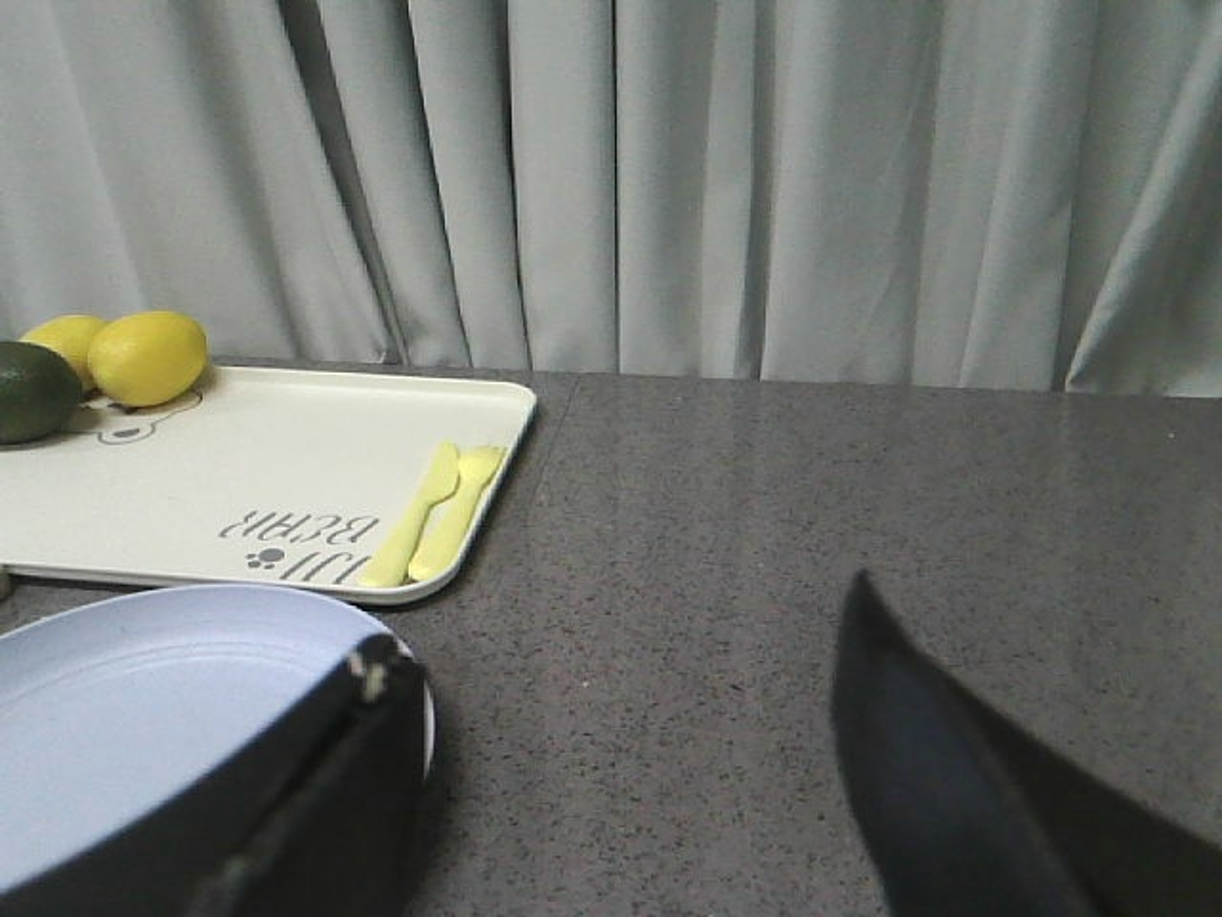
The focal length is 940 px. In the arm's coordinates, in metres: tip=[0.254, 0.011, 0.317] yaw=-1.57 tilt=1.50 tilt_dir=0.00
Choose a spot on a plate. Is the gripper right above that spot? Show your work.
Plate: at (128, 692)
Where the gripper would land: below the picture
Offset right in the picture ≈ -0.218 m
Offset up in the picture ≈ 0.233 m
Picture right, in the arm's axes = (cos(yaw), sin(yaw)) = (cos(-1.57), sin(-1.57)) = (0.001, -1.000)
Picture up, in the arm's axes = (-sin(yaw), cos(yaw)) = (1.000, 0.001)
Move = offset right · picture right + offset up · picture up = -0.218 · (0.001, -1.000) + 0.233 · (1.000, 0.001) = (0.233, 0.218) m
Goal = tip + move = (0.254, 0.011) + (0.233, 0.218) = (0.487, 0.229) m
Length of the move = √(0.233² + 0.218²) = 0.319 m
Lined up (within 0.02 m)? 0.319 ≥ 0.02, so no
